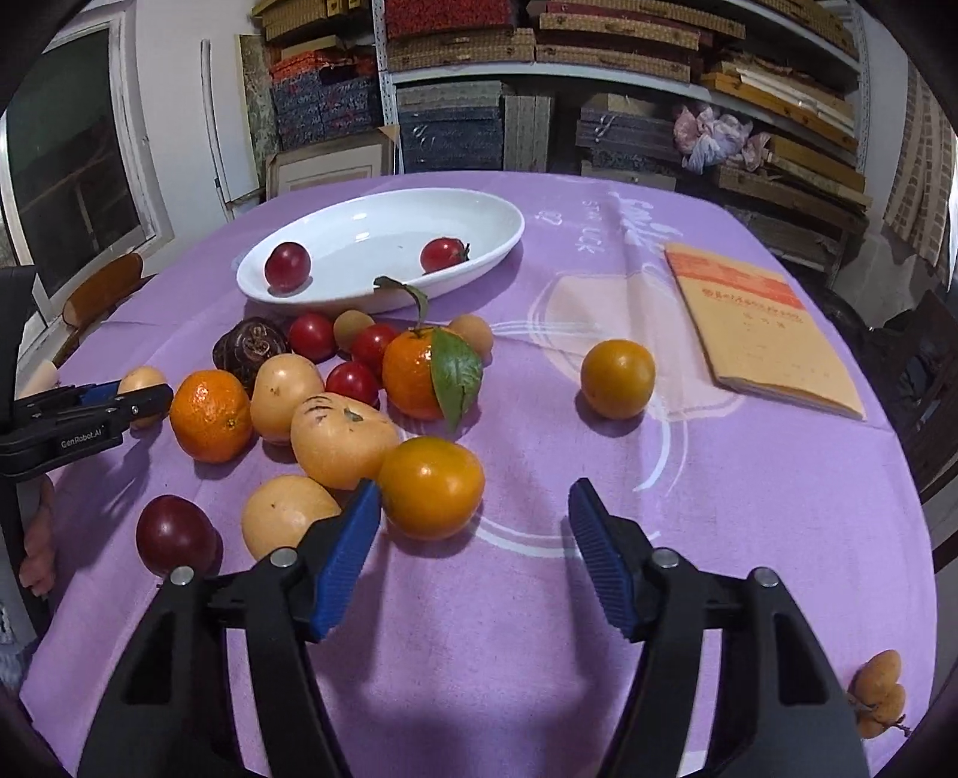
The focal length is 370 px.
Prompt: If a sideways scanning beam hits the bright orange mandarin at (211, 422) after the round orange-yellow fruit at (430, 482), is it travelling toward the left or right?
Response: Left.

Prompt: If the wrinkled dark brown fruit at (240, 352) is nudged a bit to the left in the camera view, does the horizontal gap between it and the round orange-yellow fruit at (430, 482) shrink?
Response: No.

